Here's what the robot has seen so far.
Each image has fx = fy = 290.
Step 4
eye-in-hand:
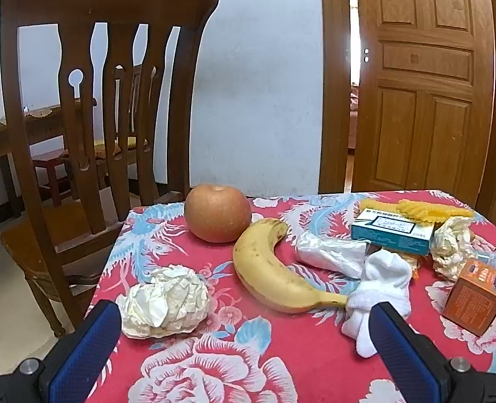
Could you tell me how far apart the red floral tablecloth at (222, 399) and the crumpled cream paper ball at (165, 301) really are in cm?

7.5

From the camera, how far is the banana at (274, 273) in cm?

23.1

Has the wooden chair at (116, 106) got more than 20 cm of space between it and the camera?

Yes

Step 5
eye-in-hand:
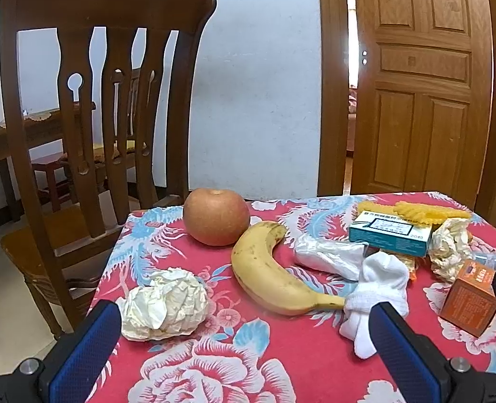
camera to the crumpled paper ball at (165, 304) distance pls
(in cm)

18.4

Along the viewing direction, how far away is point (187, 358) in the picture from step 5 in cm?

18.7

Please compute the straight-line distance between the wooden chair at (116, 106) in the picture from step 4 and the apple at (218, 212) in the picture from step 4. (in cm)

28.8

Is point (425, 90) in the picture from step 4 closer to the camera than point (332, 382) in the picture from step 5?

No

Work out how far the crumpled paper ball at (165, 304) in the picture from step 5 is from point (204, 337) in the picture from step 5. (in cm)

4.7

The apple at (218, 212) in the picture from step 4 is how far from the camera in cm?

30.7

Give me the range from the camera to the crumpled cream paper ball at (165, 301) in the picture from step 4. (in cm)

18.3

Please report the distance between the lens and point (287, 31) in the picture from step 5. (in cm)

120.1

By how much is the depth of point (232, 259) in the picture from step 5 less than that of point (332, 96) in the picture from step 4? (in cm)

95.4

